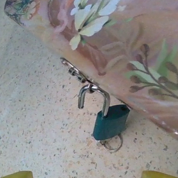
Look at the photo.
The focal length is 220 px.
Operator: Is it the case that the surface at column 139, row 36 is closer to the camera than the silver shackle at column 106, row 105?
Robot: yes
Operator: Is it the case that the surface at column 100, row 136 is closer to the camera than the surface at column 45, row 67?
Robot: yes
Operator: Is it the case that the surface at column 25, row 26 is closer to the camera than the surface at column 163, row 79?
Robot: no
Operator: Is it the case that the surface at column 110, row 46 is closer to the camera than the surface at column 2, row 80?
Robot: yes
